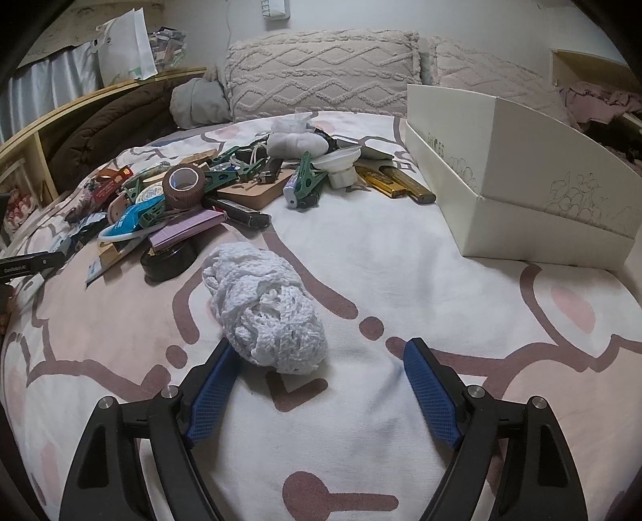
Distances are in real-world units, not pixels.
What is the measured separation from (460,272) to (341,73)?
2.510 feet

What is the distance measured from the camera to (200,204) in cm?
21.7

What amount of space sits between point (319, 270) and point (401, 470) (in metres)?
0.12

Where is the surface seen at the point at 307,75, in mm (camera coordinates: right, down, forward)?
(-48, -631, 589)

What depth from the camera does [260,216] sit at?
0.625 feet

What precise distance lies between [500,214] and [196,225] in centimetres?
22.2

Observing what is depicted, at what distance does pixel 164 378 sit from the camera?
0.316 ft

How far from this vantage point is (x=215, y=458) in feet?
0.23

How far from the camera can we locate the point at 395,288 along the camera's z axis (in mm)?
138

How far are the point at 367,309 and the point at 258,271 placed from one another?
0.06 m

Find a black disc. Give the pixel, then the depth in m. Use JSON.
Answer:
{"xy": [168, 261], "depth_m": 0.154}

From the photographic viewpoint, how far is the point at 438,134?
0.652 ft

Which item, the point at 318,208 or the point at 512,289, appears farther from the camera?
the point at 318,208

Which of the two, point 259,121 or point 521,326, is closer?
point 521,326

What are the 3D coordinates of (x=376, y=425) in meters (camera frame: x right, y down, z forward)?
(0.020, 0.057, 0.081)

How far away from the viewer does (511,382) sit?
8.3cm

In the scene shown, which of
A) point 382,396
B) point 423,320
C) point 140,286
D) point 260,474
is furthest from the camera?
point 140,286

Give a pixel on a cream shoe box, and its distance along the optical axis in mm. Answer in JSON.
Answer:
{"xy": [521, 180], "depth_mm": 115}

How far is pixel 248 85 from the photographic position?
60.6cm
